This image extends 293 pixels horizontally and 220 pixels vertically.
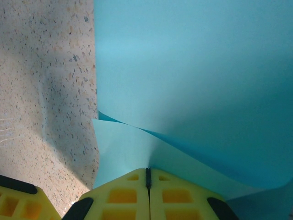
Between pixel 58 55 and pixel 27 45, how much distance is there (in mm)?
58

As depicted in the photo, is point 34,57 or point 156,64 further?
point 34,57

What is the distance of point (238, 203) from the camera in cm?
6.8

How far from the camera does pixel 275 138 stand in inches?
2.22

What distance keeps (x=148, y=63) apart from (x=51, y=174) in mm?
170

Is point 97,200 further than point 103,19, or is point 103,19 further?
point 103,19

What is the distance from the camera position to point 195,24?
0.07 meters

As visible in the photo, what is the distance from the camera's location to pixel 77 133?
13.6 cm

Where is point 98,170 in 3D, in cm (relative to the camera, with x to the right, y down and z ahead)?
(-3.5, 4.2, 12.7)

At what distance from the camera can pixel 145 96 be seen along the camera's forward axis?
0.284 feet

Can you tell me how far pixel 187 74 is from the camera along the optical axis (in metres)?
0.07

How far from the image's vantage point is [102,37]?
98 mm

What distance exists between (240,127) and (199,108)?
0.054 ft

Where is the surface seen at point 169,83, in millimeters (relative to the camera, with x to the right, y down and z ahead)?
(9, -12, 77)

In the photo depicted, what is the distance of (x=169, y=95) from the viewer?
0.257 feet

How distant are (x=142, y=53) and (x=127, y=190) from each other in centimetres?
6.0
